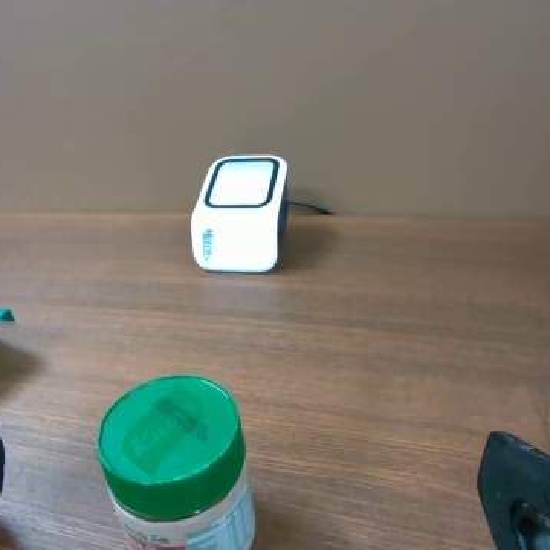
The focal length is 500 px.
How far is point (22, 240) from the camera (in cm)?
66.7
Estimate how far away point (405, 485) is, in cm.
28.1
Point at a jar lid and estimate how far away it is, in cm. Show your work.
Pixel: (170, 442)
Endpoints: (103, 465), (241, 431)
Apparent span = sqrt((241 - 103)^2 + (465 - 431)^2) = 142 px
Actual span ≈ 6.0 cm
Distance from the camera = focal length * actual span / apparent span = 500 * 6.0 / 142 = 21.1 cm
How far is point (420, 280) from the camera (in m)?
0.477
